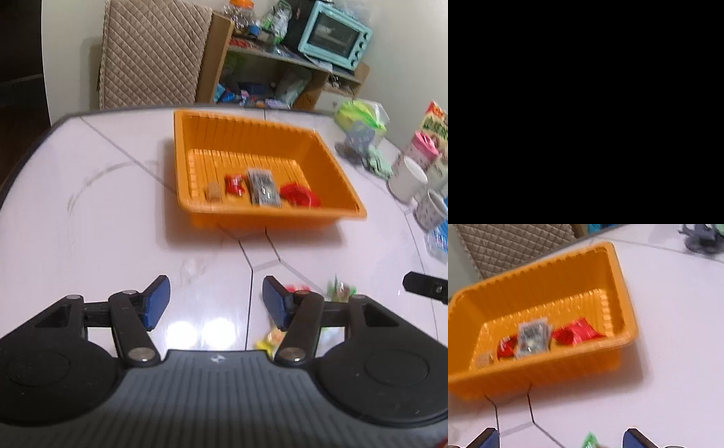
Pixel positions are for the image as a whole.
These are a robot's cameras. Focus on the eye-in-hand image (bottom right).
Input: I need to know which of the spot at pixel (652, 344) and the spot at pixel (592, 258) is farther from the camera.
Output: The spot at pixel (592, 258).
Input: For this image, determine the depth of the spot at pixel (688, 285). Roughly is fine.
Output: The camera is 42 cm from the spot at pixel (688, 285).
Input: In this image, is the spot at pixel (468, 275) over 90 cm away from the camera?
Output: Yes.
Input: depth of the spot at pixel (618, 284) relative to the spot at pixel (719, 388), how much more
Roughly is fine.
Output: That's about 6 cm.
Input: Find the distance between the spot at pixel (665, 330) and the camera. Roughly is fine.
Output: It's roughly 37 cm from the lens.
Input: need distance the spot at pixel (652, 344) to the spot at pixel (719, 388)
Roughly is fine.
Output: About 10 cm.
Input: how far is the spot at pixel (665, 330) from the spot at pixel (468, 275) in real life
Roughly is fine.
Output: Looks like 131 cm.
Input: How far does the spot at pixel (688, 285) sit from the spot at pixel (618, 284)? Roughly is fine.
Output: My estimate is 13 cm.
